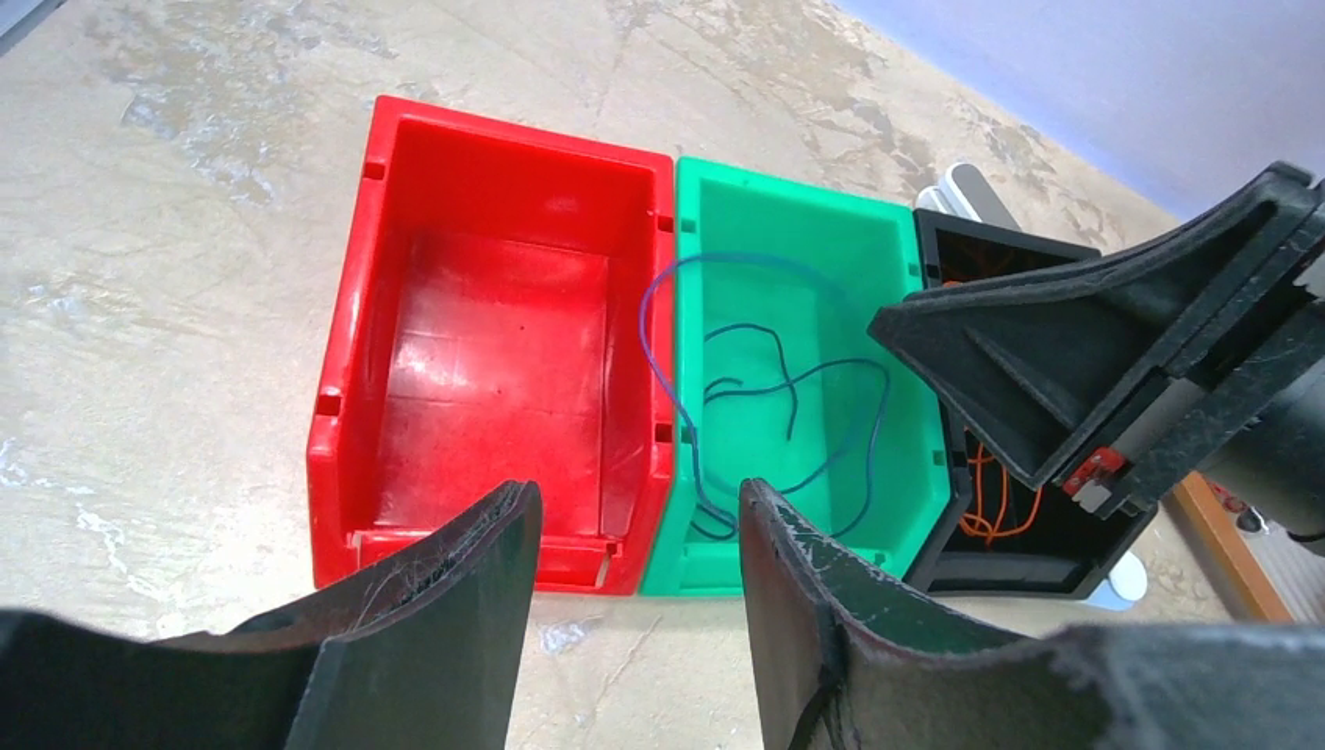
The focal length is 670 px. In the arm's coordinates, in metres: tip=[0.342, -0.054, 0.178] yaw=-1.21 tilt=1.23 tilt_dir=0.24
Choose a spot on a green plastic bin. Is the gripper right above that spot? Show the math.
Green plastic bin: pixel (747, 211)
Where the gripper would land: (532, 569)
Gap right in the image ≈ 0.076 m
Gap up in the image ≈ 0.157 m
Image right, in the arm's axes = (cos(yaw), sin(yaw)) = (cos(-1.21), sin(-1.21)) = (0.353, -0.936)
Image up, in the arm's axes = (-sin(yaw), cos(yaw)) = (0.936, 0.353)
Move = gap right · image right + gap up · image up = 0.076 · (0.353, -0.936) + 0.157 · (0.936, 0.353) = (0.174, -0.016) m
New position = tip + move = (0.342, -0.054) + (0.174, -0.016) = (0.516, -0.070) m
Length of the move = √(0.174² + (-0.016)²) = 0.175 m
Lined up (within 0.02 m)? 0.175 ≥ 0.02, so no
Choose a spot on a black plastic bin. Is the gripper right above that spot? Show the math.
Black plastic bin: pixel (1050, 561)
Where the gripper would land: (532, 569)
Gap right in the image ≈ 0.248 m
Gap up in the image ≈ 0.009 m
Image right, in the arm's axes = (cos(yaw), sin(yaw)) = (cos(-1.21), sin(-1.21)) = (0.353, -0.936)
Image up, in the arm's axes = (-sin(yaw), cos(yaw)) = (0.936, 0.353)
Move = gap right · image right + gap up · image up = 0.248 · (0.353, -0.936) + 0.009 · (0.936, 0.353) = (0.096, -0.229) m
New position = tip + move = (0.342, -0.054) + (0.096, -0.229) = (0.438, -0.283) m
Length of the move = √(0.096² + (-0.229)²) = 0.248 m
Lined up (within 0.02 m)? 0.248 ≥ 0.02, so no
